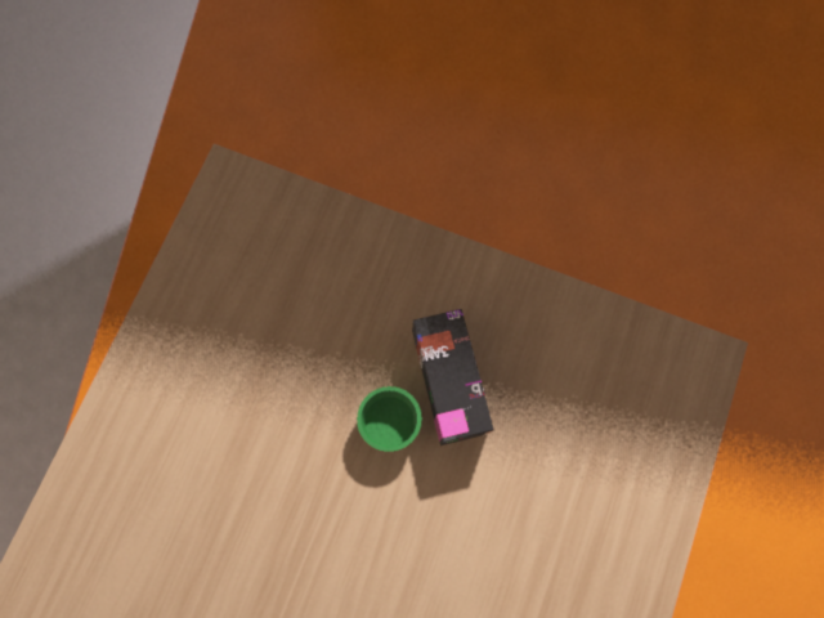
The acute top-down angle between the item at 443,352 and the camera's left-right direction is 76 deg.
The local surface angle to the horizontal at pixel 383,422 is 0 deg.
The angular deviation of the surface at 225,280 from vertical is 90 deg.
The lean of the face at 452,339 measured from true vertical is 90 deg.
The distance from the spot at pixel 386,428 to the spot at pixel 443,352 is 6.9 centimetres.
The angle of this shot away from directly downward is 14 deg.
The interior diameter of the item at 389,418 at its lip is 3.8 centimetres.
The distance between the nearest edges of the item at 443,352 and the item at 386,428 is 0.9 centimetres.
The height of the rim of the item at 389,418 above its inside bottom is 2.0 centimetres.
